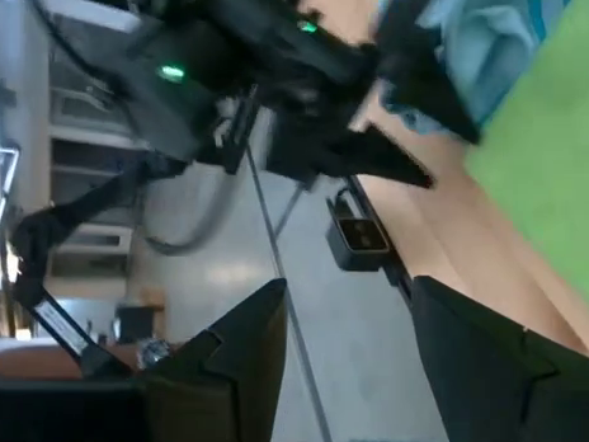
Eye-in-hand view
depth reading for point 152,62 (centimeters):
23
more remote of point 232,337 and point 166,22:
point 166,22
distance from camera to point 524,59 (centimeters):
26
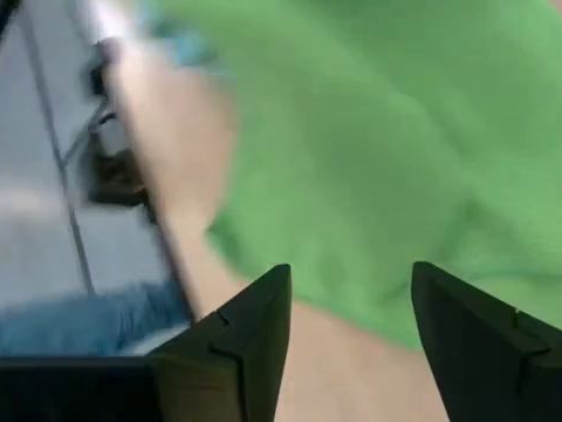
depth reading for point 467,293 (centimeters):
8
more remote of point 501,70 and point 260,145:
point 260,145
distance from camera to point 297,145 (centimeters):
25
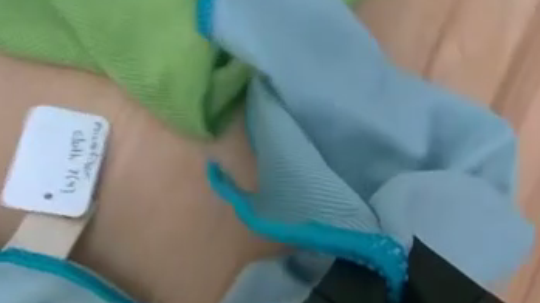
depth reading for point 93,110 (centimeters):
25
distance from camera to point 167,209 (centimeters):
26
